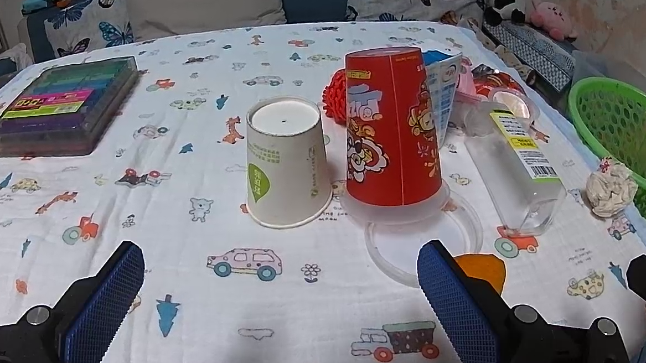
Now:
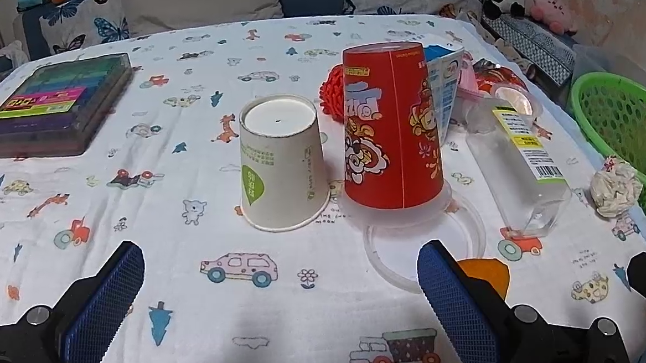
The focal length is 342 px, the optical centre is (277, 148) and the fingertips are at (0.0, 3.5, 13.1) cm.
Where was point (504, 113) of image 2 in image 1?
[501, 116]
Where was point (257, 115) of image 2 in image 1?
[263, 115]
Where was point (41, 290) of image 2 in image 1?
[49, 284]
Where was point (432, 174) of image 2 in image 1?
[430, 173]
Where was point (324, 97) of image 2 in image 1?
[327, 101]
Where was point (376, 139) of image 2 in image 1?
[377, 139]
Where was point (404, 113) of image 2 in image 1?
[403, 114]
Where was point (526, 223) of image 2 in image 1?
[522, 221]
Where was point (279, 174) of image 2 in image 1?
[284, 171]
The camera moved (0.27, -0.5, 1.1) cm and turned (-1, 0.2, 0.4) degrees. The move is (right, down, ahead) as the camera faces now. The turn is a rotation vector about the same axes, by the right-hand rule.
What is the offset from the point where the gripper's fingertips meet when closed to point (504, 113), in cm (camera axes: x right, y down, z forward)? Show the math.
In image 1: (501, 116)
Lens distortion: too large to triangulate
Depth by eye ≈ 26.3 cm
Right of the camera ≈ 20.9 cm
Down from the camera ≈ -3.2 cm
Offset = (right, down, depth) - fingertips = (20.9, -3.2, 26.3) - (0.0, 3.5, 13.1) = (20.9, -6.7, 13.2) cm
Would closing now pinch that exact spot? no
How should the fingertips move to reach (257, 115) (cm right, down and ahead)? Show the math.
In image 1: (263, 115)
Lens distortion: small
Corrected for the turn = (263, 115) rotated by (1, -0.2, -0.4) degrees = (262, 109)
Parallax in y = 109 - 115 = -6 px, too small to triangulate
Depth by eye ≈ 23.8 cm
Right of the camera = (x - centre x) × depth / focal length = (257 - 277) × 23.8 / 342 = -1.4 cm
Down from the camera = (y - centre y) × depth / focal length = (115 - 148) × 23.8 / 342 = -2.3 cm
Offset = (right, down, depth) - fingertips = (-1.4, -2.3, 23.8) - (0.0, 3.5, 13.1) = (-1.4, -5.8, 10.7) cm
Would closing now pinch that exact spot? no
